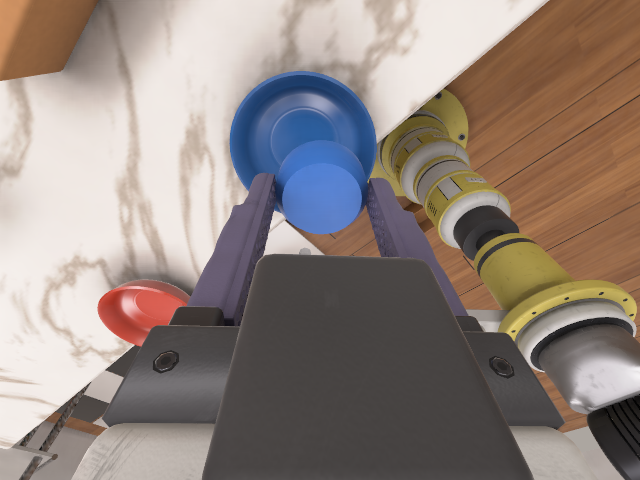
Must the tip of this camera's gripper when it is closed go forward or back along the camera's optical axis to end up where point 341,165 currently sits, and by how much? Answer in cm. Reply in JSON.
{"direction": "back", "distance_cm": 2.1}

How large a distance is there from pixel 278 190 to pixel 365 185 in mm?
47

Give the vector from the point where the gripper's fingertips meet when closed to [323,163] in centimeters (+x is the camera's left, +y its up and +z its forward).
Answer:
(-0.1, 0.9, -2.3)

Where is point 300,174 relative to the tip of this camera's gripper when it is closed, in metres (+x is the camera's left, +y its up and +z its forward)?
(0.011, 0.004, -0.020)

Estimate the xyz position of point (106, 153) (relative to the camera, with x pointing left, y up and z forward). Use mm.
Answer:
(165, 67, 224)

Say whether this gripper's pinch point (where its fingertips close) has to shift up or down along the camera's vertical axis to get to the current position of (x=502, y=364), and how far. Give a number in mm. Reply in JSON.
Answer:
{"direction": "down", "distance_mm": 55}

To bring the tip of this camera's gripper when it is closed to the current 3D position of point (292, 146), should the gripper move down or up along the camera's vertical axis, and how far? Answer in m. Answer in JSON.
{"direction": "up", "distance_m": 0.041}

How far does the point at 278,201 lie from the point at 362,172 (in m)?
0.05

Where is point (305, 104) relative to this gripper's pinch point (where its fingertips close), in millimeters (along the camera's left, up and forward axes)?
(11, 64, 32)

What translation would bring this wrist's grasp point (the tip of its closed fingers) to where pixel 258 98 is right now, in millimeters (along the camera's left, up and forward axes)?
(40, 60, 16)

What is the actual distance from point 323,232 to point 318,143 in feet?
0.16

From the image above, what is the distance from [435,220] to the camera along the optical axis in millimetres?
690

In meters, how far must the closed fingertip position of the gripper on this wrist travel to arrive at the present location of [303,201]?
0.02

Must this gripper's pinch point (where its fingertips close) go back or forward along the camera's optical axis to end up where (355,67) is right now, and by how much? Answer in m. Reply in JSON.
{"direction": "forward", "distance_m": 0.027}

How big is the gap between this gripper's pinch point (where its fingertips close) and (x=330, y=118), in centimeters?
6.9

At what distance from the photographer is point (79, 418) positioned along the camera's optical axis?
7.944 ft

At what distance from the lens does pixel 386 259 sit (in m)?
0.05

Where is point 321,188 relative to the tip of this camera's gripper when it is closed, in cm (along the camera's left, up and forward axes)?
(0.0, -0.2, -1.5)

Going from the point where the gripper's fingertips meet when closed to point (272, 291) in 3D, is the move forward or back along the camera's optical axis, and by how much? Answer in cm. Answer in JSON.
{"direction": "back", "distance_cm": 12.3}

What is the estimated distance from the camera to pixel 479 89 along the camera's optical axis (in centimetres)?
102.5
